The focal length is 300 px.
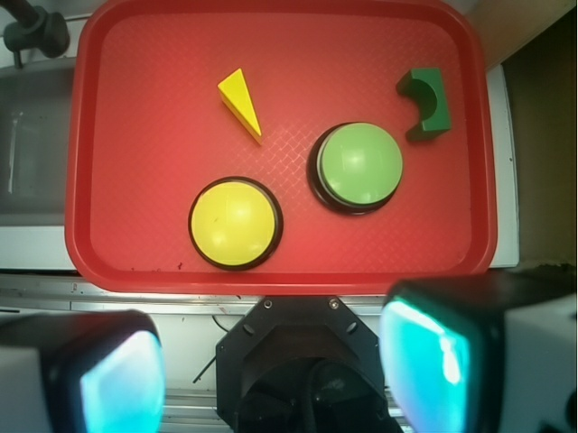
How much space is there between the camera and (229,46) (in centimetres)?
28.9

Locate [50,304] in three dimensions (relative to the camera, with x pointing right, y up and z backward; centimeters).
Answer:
(-21.9, -8.2, -27.5)

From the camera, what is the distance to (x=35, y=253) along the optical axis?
0.277 meters

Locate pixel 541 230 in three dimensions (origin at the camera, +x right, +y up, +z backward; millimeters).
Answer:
(256, -9, -265)

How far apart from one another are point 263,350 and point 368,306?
110mm

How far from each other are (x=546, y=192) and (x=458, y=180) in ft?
0.265

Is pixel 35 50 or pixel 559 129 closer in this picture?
pixel 559 129

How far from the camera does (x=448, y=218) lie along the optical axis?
0.937 ft

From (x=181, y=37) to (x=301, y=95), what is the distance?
5.30 inches

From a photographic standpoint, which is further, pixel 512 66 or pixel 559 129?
pixel 512 66

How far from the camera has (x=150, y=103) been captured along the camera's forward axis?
0.935 feet

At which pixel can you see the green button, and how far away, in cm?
(359,166), 25.0 cm

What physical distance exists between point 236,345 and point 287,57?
0.907 ft

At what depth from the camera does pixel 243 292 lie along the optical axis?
26.7 cm

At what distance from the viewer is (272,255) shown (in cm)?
28.0

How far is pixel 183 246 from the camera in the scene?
279 millimetres

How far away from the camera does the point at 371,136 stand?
0.826ft
